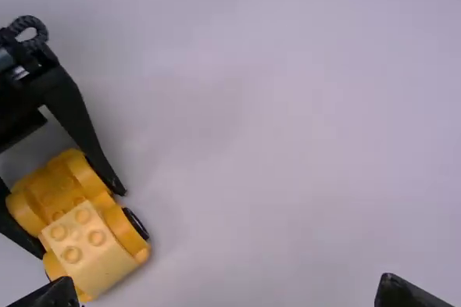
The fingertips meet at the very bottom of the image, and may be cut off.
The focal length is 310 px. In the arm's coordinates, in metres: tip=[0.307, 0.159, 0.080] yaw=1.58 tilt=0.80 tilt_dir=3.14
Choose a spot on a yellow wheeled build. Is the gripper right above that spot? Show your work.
Yellow wheeled build: pixel (93, 238)
Spot straight below the gripper: (225, 291)
Offset right in the image: about -0.077 m
Offset up in the image: about 0.029 m
Image right, in the arm's axes = (cos(yaw), sin(yaw)) = (cos(1.58), sin(1.58)) = (-0.009, 1.000)
Image up, in the arm's axes = (-sin(yaw), cos(yaw)) = (-1.000, -0.009)
Move = offset right * image right + offset up * image up = -0.077 * (-0.009, 1.000) + 0.029 * (-1.000, -0.009) = (-0.028, -0.077) m
New position = tip + move = (0.307, 0.159) + (-0.028, -0.077) = (0.279, 0.082) m
Length of the move = sqrt((-0.028)^2 + (-0.077)^2) = 0.082 m
Lined up (within 0.02 m)? 0.082 >= 0.02, so no
